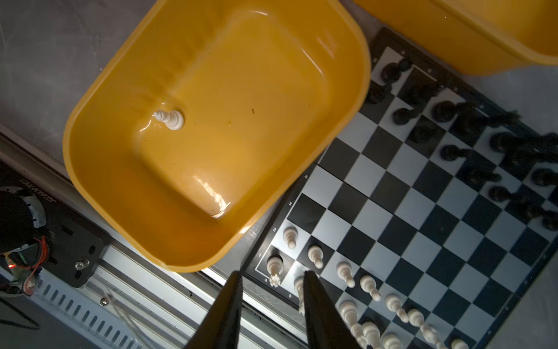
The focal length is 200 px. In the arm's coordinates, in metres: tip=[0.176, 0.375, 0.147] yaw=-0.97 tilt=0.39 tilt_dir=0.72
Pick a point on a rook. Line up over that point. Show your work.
Rook: at (275, 268)
Going straight down, the gripper lands at: (275, 208)
Error right in the image: about 0.000 m
Error up in the image: about -0.055 m
Image right, in the arm's axes = (cos(yaw), sin(yaw)) = (cos(-0.97), sin(-0.97)) = (0.565, -0.825)
Image up, in the arm's axes = (-sin(yaw), cos(yaw)) = (0.825, 0.565)
Move = error right * image right + error up * image up = 0.000 * (0.565, -0.825) + (-0.055) * (0.825, 0.565) = (-0.045, -0.031) m
Goal = tip + move = (0.176, 0.375) + (-0.045, -0.031) = (0.131, 0.344) m
Distance to move = sqrt((-0.045)^2 + (-0.031)^2) = 0.055 m
Lined up before the move (within 0.02 m)? 0.055 >= 0.02, so no
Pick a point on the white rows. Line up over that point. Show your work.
White rows: at (347, 273)
Going straight down, the gripper lands at: (275, 208)
Error right in the image: about 0.075 m
Error up in the image: about -0.061 m
Image right, in the arm's axes = (cos(yaw), sin(yaw)) = (cos(-0.97), sin(-0.97)) = (0.565, -0.825)
Image up, in the arm's axes = (-sin(yaw), cos(yaw)) = (0.825, 0.565)
Move = error right * image right + error up * image up = 0.075 * (0.565, -0.825) + (-0.061) * (0.825, 0.565) = (-0.008, -0.096) m
Goal = tip + move = (0.176, 0.375) + (-0.008, -0.096) = (0.168, 0.279) m
Distance to move = sqrt((-0.008)^2 + (-0.096)^2) = 0.096 m
Lined up before the move (within 0.02 m)? 0.096 >= 0.02, so no
